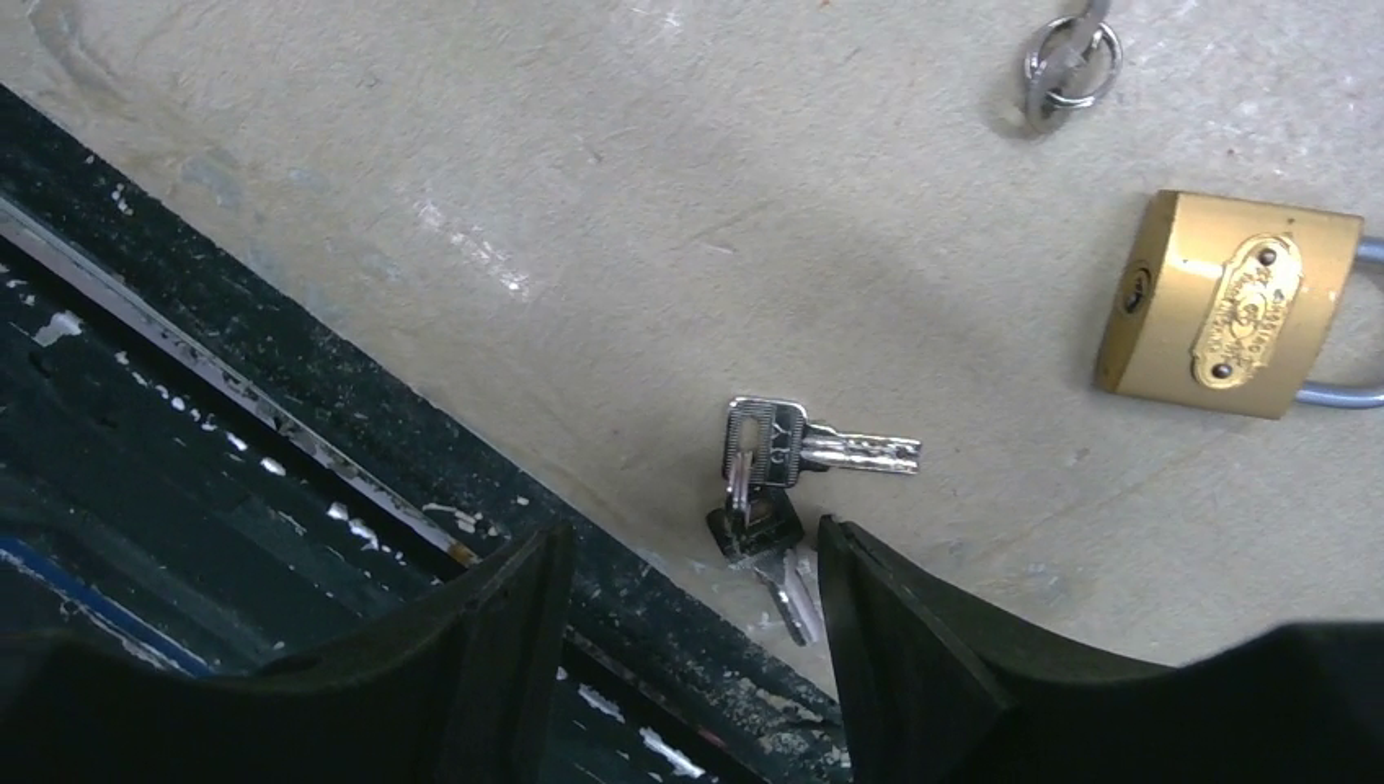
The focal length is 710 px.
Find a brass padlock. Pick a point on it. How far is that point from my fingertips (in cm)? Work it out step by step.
Where the fingertips would meet: pixel (695, 527), depth ≈ 14.8 cm
Brass padlock: pixel (1237, 270), depth ≈ 11.8 cm
Ahead = object depth - fingertip depth = 11.8 - 14.8 = -3.0 cm
Right of the fingertips ≈ 9.2 cm
Down from the fingertips ≈ -4.8 cm
Straight-line distance = sqrt(ahead^2 + right^2 + down^2) = sqrt((-3.0)^2 + 9.2^2 + (-4.8)^2) = 10.8 cm
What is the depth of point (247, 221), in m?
0.144
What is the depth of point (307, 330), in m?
0.154
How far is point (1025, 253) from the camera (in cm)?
13.2
